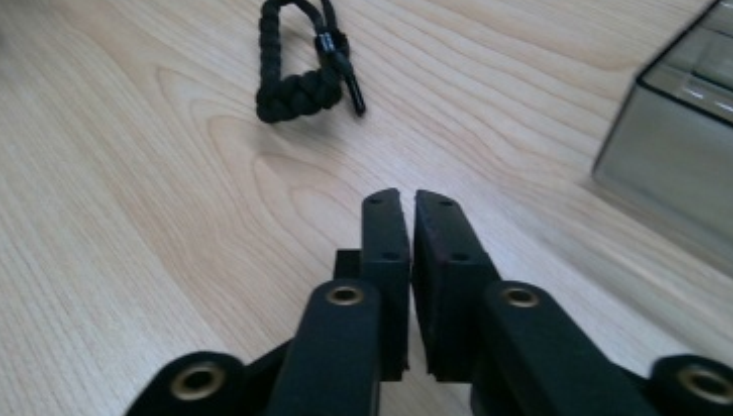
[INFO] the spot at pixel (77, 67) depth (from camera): 19.9 centimeters
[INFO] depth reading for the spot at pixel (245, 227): 14.1 centimeters
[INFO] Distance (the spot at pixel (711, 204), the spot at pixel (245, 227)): 13.5 centimeters
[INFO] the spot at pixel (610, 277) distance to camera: 11.9 centimeters
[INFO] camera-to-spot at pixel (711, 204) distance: 11.8 centimeters
